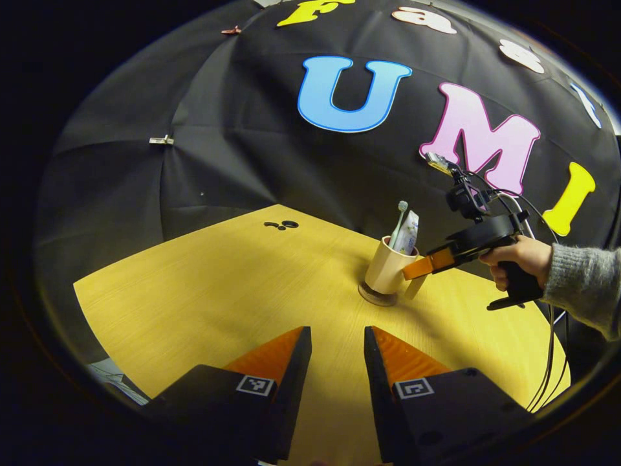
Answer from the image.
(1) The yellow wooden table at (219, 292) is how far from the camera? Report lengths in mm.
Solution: 317 mm
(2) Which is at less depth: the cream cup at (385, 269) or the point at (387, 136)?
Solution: The cream cup at (385, 269)
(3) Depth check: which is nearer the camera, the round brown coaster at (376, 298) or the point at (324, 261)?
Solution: The round brown coaster at (376, 298)
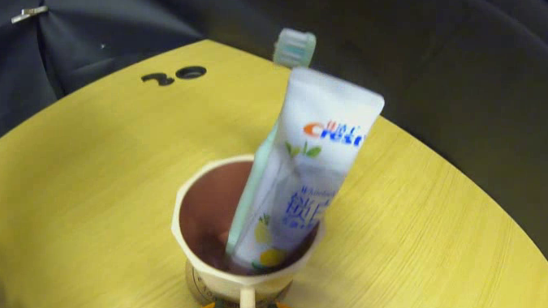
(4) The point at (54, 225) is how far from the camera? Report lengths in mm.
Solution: 206 mm
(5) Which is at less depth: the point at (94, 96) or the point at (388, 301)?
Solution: The point at (388, 301)
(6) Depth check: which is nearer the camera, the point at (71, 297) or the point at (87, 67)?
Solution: The point at (71, 297)
